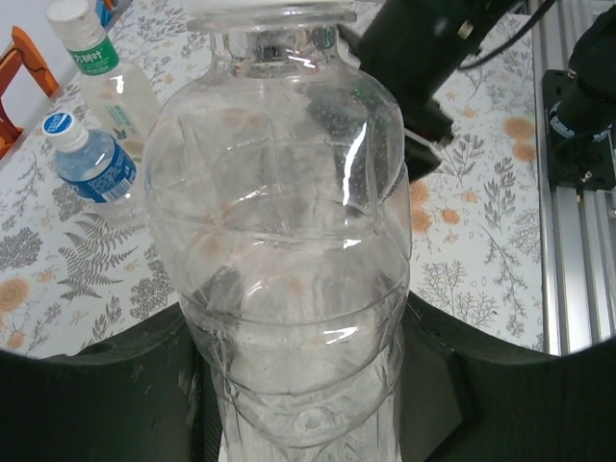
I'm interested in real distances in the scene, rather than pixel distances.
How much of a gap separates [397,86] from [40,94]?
2.079 feet

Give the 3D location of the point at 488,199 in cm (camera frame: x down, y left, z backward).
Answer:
(-3.8, -22.0, -44.8)

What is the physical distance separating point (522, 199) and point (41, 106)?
2.378ft

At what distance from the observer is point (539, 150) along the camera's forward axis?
478 mm

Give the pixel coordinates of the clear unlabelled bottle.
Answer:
(280, 213)

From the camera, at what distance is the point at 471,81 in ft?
1.783

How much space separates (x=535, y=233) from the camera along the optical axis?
1.389ft

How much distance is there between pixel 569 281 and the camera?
0.395 metres

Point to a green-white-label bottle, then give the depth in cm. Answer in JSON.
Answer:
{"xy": [109, 86], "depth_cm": 38.9}

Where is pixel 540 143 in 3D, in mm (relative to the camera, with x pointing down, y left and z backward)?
(-114, -305, -482)

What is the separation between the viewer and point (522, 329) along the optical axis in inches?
14.77

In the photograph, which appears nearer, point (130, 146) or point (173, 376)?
point (173, 376)

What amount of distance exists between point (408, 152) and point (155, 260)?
322mm

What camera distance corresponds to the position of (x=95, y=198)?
387 mm

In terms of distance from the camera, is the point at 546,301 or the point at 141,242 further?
the point at 141,242

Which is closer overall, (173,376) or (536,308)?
(173,376)

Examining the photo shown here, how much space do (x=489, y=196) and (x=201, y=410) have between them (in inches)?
17.30

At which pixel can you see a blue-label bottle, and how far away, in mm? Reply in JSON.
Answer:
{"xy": [94, 168], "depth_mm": 361}

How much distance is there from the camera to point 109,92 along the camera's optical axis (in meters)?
0.393

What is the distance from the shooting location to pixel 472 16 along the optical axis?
0.191m
